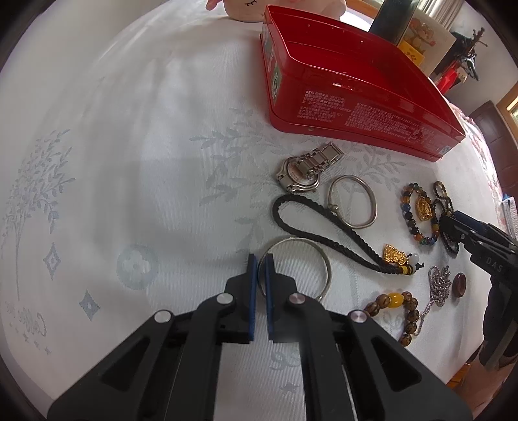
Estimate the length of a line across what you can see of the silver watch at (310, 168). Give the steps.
Real size ≈ 2.6 cm
Endpoints: (305, 153), (317, 186)
Size in the image = √((317 − 305)² + (186 − 153)²) = 35 px
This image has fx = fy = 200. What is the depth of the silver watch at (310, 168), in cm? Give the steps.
Distance from the camera = focal length × real size / size in the image = 200 × 2.6 / 35 = 14.9 cm
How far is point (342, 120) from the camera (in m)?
0.144
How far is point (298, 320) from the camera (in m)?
0.071
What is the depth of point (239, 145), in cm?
15.1
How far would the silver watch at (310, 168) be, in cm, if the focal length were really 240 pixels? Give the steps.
Distance from the camera = focal length × real size / size in the image = 240 × 2.6 / 35 = 17.8 cm
